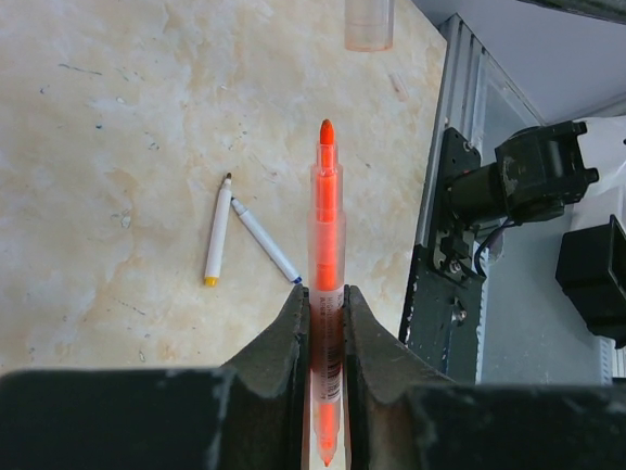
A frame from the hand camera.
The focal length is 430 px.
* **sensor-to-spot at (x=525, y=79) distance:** 687 mm
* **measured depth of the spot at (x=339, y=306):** 117 mm
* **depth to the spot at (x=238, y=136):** 342 mm
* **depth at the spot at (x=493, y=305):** 514 mm
